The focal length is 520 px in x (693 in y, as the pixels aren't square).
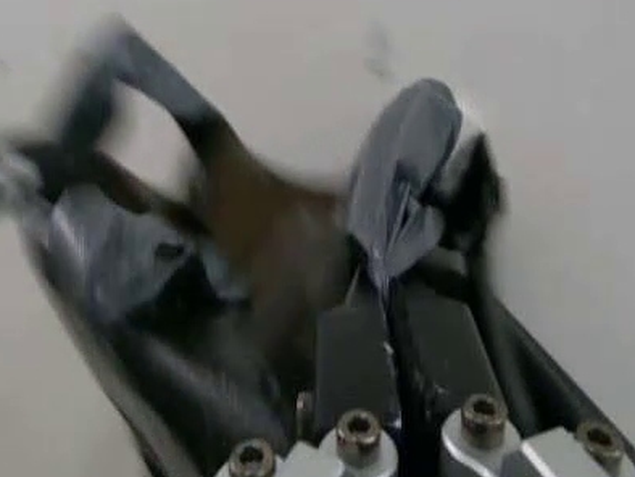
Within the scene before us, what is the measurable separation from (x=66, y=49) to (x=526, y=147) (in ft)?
1.280

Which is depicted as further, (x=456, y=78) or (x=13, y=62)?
(x=13, y=62)

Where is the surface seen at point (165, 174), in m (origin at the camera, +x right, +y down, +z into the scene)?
(-0.125, -0.039, 0.441)

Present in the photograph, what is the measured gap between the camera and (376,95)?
0.397 meters

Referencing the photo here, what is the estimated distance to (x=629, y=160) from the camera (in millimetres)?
346

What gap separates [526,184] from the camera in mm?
365

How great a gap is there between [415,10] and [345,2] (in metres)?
0.052

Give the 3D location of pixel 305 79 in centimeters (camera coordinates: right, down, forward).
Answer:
(-0.9, -9.1, 41.3)

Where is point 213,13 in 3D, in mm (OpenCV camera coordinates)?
(-83, -135, 434)

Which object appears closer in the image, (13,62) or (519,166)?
(519,166)

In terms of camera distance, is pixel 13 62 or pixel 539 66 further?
pixel 13 62

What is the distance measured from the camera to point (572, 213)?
35.6cm

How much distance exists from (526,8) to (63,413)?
1.519ft

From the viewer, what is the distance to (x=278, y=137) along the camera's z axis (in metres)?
0.420

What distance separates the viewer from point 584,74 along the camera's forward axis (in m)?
0.354

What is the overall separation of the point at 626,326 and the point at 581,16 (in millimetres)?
159

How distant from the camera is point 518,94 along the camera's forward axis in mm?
367

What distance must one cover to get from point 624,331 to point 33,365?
498mm

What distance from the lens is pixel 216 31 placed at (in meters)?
0.434

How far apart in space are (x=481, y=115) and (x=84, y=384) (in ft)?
1.249

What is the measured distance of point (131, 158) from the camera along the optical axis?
454 millimetres
